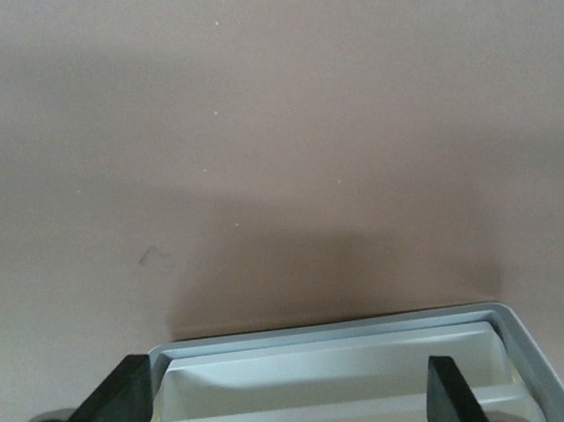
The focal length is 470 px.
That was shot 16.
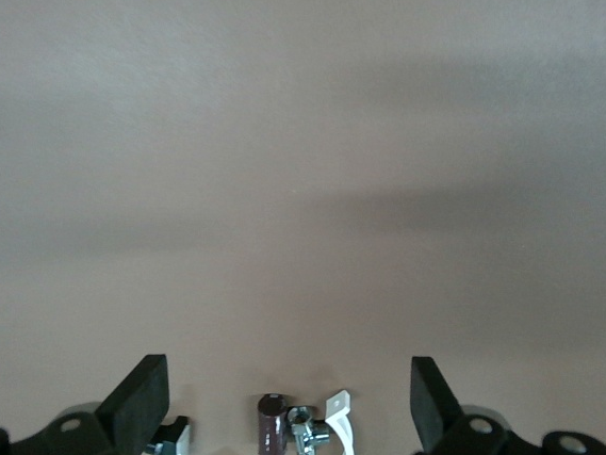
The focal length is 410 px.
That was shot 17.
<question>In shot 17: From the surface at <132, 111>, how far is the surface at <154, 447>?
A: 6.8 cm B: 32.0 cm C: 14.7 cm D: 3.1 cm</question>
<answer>B</answer>
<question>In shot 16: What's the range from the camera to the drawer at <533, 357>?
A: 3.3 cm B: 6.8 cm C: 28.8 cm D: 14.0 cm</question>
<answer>C</answer>
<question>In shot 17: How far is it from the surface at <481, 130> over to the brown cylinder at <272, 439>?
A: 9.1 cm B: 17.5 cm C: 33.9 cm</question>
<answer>C</answer>
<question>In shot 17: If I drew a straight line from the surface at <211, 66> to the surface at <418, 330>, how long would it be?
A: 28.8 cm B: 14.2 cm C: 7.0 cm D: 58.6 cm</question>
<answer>A</answer>
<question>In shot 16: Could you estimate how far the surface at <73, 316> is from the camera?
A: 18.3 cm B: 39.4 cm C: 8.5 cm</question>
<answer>B</answer>
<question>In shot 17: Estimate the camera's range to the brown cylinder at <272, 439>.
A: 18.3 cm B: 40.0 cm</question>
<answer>B</answer>
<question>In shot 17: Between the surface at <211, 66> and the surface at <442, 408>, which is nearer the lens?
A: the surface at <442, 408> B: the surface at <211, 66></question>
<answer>A</answer>
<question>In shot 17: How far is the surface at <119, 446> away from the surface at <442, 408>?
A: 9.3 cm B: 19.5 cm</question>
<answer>A</answer>
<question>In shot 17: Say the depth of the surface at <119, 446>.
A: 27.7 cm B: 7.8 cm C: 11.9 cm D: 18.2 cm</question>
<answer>C</answer>
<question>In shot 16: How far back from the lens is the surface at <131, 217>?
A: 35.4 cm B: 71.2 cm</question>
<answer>A</answer>
